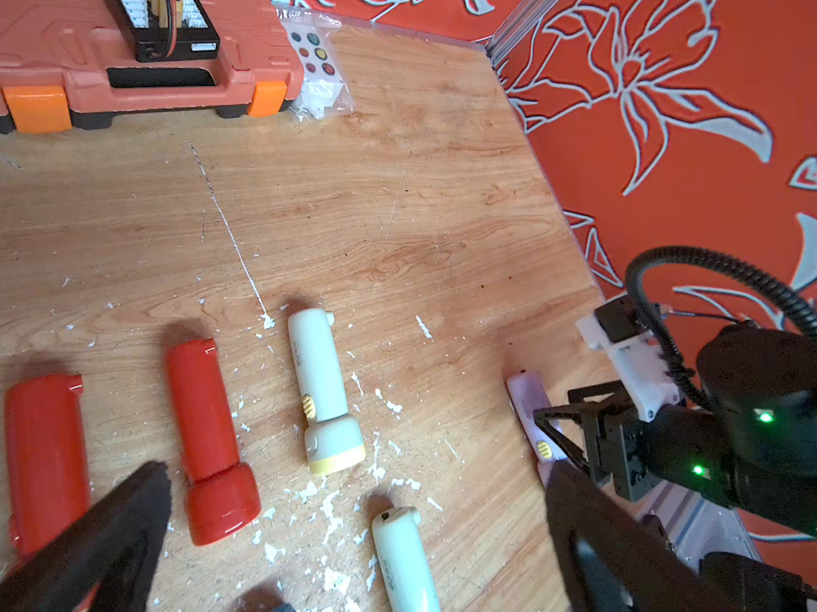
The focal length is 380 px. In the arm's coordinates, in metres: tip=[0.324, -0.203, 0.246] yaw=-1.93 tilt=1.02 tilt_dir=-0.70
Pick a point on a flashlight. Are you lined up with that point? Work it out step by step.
Flashlight: pixel (331, 436)
Spot straight below the gripper: (216, 470)
Error right in the picture ≈ 0.080 m
Error up in the picture ≈ 0.021 m
Picture right, in the arm's axes = (cos(yaw), sin(yaw)) = (cos(-1.93), sin(-1.93)) = (-0.352, -0.936)
Picture up, in the arm's axes = (-sin(yaw), cos(yaw)) = (0.936, -0.352)
Move = error right · picture right + error up · picture up = 0.080 · (-0.352, -0.936) + 0.021 · (0.936, -0.352) = (-0.009, -0.082) m
Target = tip + move = (0.324, -0.203) + (-0.009, -0.082) = (0.315, -0.285) m
Length of the move = √((-0.009)² + (-0.082)²) = 0.082 m
Lined up (within 0.02 m)? 0.082 ≥ 0.02, so no
